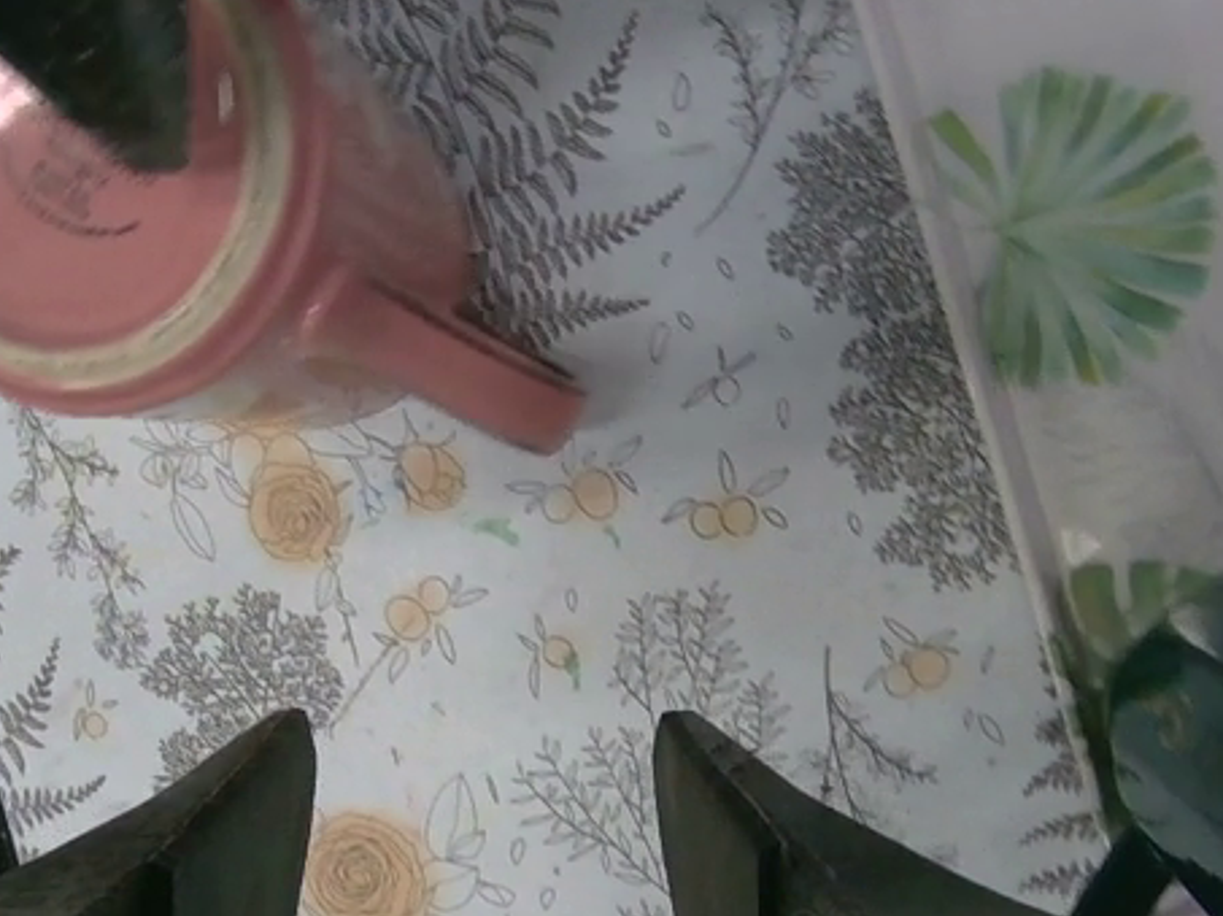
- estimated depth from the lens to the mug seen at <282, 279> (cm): 17
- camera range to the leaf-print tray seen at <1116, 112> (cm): 23
